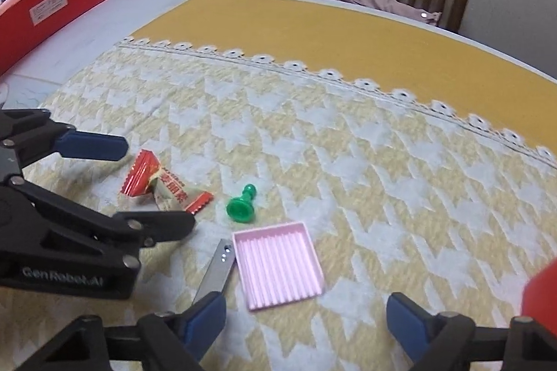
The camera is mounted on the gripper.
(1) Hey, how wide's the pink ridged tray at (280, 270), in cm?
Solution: Around 4.2 cm
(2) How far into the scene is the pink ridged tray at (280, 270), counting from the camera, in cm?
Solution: Around 18.3 cm
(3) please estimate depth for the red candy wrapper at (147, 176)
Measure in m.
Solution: Around 0.197 m
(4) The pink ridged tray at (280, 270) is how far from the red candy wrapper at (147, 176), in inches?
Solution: Around 4.0 in
